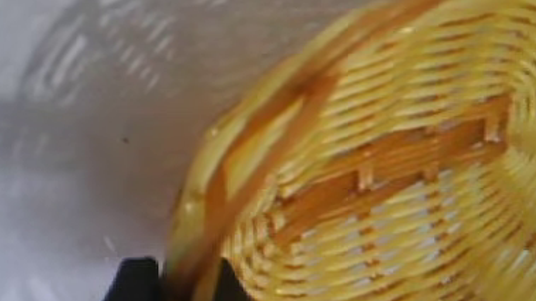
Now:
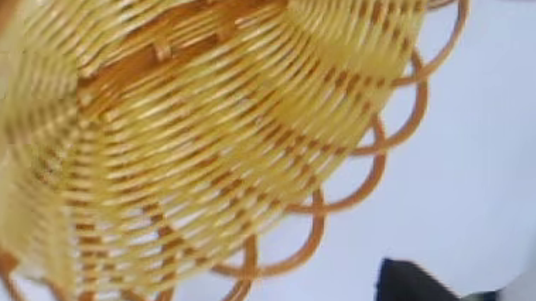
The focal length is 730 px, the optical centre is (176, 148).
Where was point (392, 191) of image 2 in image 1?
out of view
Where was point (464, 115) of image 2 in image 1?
out of view
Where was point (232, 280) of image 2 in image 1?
out of view
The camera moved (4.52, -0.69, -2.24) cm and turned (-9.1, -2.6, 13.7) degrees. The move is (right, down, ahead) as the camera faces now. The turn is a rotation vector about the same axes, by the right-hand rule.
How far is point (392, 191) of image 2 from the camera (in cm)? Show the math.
Match in image 1: out of view, so can't triangulate
Depth by eye ~ 34.7 cm
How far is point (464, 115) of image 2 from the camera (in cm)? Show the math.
Match in image 1: out of view, so can't triangulate
Depth by eye ~ 36.5 cm
